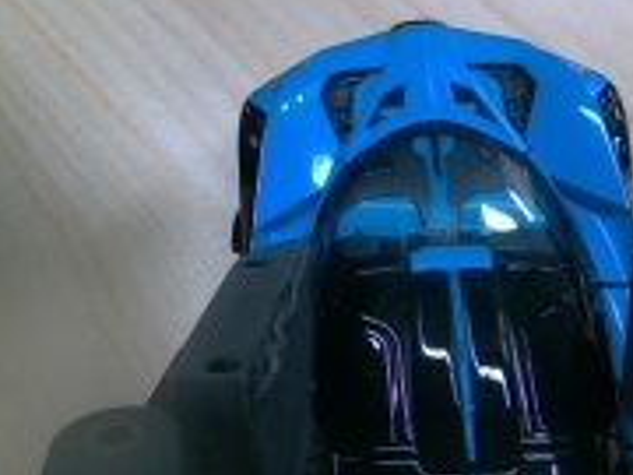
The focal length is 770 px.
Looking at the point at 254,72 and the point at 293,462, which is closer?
the point at 293,462

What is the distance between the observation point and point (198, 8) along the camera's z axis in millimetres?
178

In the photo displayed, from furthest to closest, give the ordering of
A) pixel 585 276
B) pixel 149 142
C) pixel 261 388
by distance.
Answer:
pixel 149 142
pixel 585 276
pixel 261 388

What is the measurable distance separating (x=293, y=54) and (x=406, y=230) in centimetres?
8.1

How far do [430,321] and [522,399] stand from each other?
0.044ft

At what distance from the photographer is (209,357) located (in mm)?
72

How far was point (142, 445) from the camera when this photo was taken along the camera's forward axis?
6.5 centimetres

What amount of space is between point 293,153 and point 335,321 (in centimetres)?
3.2

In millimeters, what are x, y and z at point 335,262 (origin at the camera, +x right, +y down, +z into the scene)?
(3, 3, 99)

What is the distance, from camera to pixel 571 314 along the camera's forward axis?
0.09 m

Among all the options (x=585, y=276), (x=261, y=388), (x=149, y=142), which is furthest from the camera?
(x=149, y=142)

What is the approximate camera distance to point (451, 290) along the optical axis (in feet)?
0.28

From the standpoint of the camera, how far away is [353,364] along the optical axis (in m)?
0.09

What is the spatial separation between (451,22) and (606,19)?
0.115 feet

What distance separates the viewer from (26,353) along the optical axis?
0.14 meters

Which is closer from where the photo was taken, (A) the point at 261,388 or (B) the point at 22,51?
(A) the point at 261,388

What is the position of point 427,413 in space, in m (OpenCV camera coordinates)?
(0.012, 0.019, 0.082)

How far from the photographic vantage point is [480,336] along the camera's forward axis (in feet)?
0.28

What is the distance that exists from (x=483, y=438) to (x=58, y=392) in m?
0.09

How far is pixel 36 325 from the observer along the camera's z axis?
144mm

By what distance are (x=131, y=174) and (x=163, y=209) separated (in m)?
0.01

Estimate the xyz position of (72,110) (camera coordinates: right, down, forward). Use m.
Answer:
(-0.050, -0.026, 0.167)

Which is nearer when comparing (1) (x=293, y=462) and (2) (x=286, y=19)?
(1) (x=293, y=462)
